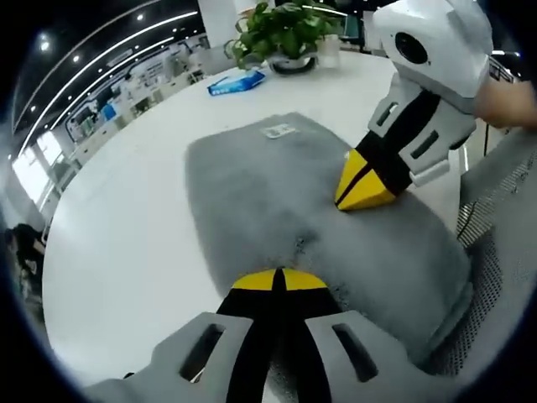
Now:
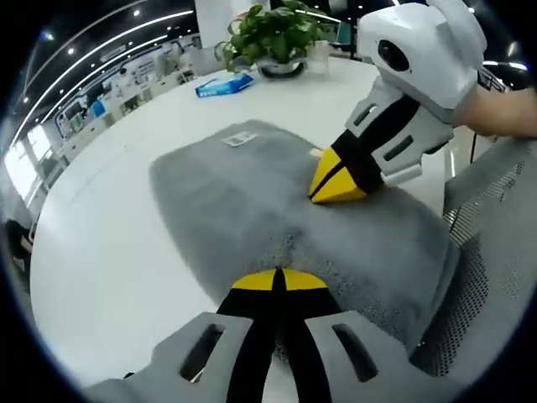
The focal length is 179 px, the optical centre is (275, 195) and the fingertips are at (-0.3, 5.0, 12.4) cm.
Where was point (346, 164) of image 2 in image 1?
[373, 166]
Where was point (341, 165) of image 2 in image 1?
[368, 168]
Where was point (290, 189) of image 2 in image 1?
[318, 191]
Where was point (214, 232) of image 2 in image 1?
[235, 228]
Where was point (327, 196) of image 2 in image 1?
[354, 202]
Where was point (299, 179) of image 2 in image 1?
[328, 179]
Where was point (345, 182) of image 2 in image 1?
[373, 186]
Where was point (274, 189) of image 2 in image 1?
[302, 189]
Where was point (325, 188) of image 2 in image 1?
[352, 193]
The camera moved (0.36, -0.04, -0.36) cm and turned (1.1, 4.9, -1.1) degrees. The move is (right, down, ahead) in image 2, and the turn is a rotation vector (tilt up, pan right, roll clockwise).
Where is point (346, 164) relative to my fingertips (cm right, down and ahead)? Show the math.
In image 1: (373, 166)
Lens distortion: too large to triangulate
Depth ≈ 13.6 cm
Right of the camera ≈ 5.8 cm
Down from the camera ≈ -2.5 cm
From the fingertips = (right, down, depth) - fingertips = (5.8, -2.5, 13.6) - (-0.3, 5.0, 12.4) = (6.1, -7.5, 1.2) cm
Would closing now pinch that exact spot? no
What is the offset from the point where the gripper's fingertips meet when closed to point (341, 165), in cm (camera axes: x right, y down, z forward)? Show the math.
In image 1: (368, 168)
Lens distortion: small
Without the rotation = (368, 168) rotated by (-1.1, -4.9, 1.1) degrees = (350, 174)
Shift in x = 350 - 341 = 9 px, too small to triangulate
Depth ≈ 14.6 cm
Right of the camera ≈ 5.7 cm
Down from the camera ≈ -2.6 cm
From the fingertips = (right, down, depth) - fingertips = (5.7, -2.6, 14.6) - (-0.3, 5.0, 12.4) = (6.0, -7.6, 2.2) cm
Would closing now pinch that exact spot? no
